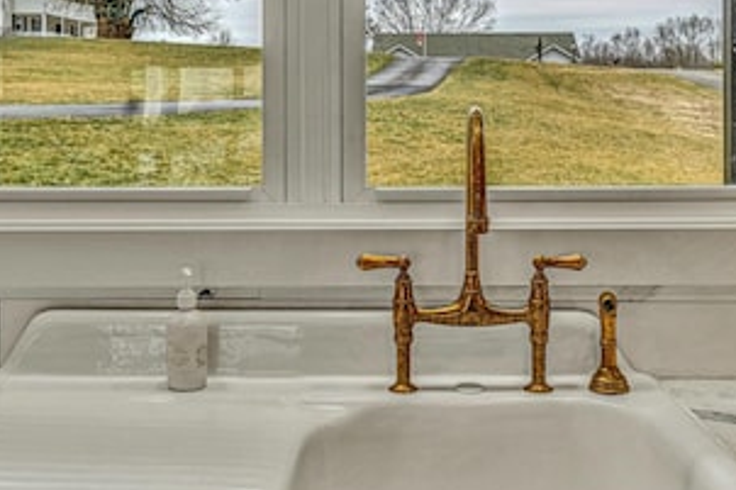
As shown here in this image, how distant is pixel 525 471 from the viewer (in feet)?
4.64

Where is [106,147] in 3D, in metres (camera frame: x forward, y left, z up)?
(1.64, 0.44, 0.17)

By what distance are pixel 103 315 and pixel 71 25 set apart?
0.49 m

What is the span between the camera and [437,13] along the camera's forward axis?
1592mm

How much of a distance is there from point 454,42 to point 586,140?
0.90 ft

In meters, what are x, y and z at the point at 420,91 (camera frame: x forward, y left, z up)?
(1.61, -0.09, 0.26)

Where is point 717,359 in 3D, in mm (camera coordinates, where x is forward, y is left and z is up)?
(1552, -555, -180)

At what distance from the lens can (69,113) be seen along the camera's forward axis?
5.38 feet

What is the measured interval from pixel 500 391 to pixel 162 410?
489 mm

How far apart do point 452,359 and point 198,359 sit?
0.38 metres

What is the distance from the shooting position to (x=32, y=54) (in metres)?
1.62

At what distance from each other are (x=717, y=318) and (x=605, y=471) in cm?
34

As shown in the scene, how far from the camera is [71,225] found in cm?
155

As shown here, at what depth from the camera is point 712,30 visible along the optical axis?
1.58 meters

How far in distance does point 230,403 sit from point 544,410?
17.6 inches

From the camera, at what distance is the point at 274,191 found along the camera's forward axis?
5.32ft

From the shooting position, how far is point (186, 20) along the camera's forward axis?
1605 millimetres

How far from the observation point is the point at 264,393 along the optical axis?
146cm
